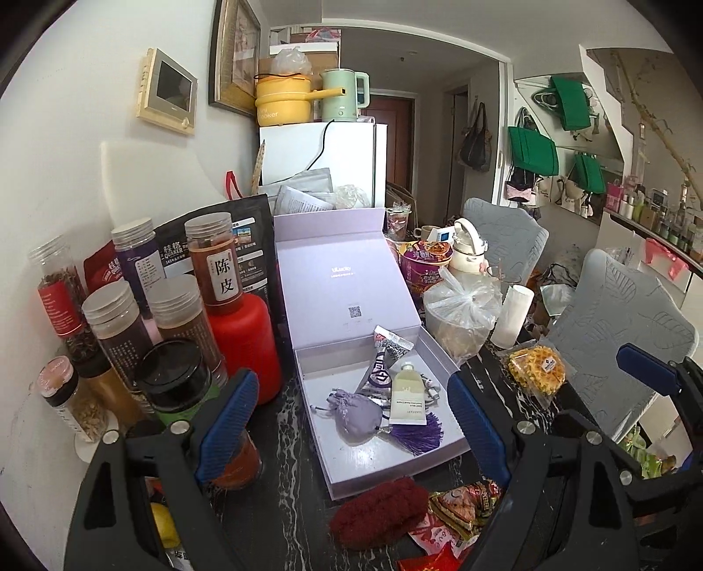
Operator: Is point (209,310) located more distant from the camera compared to point (494,405)?
Robot: Yes
Operator: Would you say point (349,456) or point (267,509) is farther from the camera?
Robot: Point (349,456)
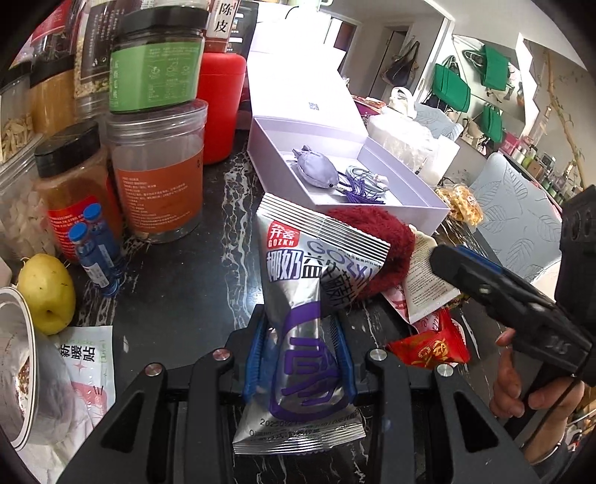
Operator: Is point (352,437) located more distant from the camera compared to point (179,351)?
Robot: No
Operator: Would you say point (246,382) or point (267,162) is farther from the camera?
Robot: Point (267,162)
